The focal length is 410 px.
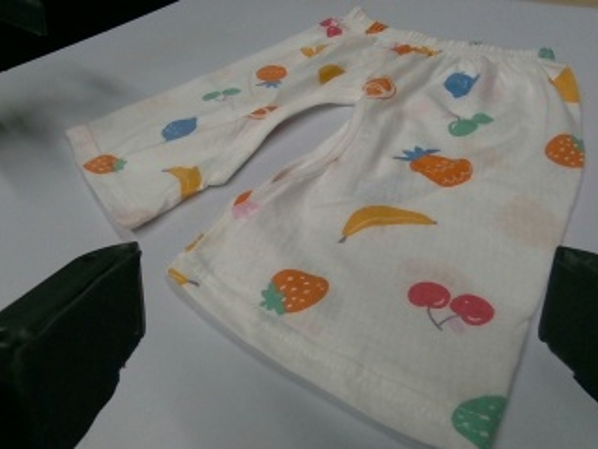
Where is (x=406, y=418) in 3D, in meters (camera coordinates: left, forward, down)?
(-0.037, 0.139, 0.067)

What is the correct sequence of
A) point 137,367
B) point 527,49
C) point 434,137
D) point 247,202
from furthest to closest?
point 527,49 → point 434,137 → point 247,202 → point 137,367

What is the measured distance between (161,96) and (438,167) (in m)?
0.25

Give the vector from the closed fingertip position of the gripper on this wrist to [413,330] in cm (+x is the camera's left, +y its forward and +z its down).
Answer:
(-3.7, 4.9, 3.6)

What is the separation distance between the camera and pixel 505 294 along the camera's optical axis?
0.17m

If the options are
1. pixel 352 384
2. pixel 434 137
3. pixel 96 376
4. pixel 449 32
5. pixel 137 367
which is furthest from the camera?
pixel 449 32

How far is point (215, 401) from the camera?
0.16 meters

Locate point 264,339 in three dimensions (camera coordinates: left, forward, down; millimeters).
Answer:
(14, 169, 48)

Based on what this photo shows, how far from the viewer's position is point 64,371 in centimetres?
6.1

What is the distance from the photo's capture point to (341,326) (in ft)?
0.55

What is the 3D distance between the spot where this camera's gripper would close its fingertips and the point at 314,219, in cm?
10.2

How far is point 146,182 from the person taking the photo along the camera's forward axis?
0.27 m

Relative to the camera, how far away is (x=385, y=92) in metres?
0.27

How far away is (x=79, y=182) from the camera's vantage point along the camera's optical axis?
0.930 feet

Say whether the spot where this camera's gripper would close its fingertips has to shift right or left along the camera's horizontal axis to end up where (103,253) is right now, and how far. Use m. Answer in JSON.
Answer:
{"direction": "left", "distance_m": 0.048}

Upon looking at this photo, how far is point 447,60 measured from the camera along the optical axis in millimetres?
302

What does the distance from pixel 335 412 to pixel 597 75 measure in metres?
0.28

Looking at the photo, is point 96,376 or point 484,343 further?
point 484,343

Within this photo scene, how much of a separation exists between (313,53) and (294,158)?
144 mm

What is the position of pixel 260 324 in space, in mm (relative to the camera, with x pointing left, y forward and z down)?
(16, 175, 43)

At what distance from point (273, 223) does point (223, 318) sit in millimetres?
57

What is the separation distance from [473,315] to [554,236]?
0.06m

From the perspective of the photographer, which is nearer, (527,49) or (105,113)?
(527,49)

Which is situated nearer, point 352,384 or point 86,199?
point 352,384

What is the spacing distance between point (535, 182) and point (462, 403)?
0.408 feet

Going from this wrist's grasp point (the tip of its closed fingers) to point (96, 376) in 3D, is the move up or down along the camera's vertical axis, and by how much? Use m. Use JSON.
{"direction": "down", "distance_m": 0.020}

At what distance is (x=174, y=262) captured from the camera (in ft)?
0.67
